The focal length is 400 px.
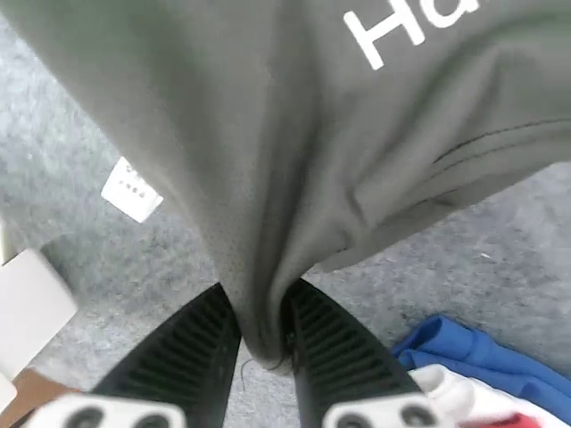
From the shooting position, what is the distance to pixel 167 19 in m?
0.132

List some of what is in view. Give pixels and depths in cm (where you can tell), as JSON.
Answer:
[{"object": "white label", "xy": [131, 190], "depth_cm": 18.9}, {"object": "shirt", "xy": [285, 151]}]

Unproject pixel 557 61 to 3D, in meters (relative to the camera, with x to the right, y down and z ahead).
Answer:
(0.079, -0.046, 0.121)

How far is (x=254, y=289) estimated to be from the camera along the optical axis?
119 millimetres

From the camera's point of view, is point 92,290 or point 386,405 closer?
point 386,405

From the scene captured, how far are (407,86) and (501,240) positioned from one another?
7.8 centimetres

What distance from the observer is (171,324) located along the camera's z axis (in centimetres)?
10.0

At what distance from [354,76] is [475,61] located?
3.7cm

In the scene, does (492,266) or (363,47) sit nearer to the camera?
(363,47)

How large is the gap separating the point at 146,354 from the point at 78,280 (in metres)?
0.162

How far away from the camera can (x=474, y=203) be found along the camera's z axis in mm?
152

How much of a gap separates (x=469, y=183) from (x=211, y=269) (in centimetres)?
12.9

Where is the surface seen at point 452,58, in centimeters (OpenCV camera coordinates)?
(4.9, -4.8, 12.5)

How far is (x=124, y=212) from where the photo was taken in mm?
199

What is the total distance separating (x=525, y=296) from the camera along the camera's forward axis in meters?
0.173

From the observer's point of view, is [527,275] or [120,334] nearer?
[527,275]

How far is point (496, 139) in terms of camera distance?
0.435 ft

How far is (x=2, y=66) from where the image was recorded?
0.579 feet
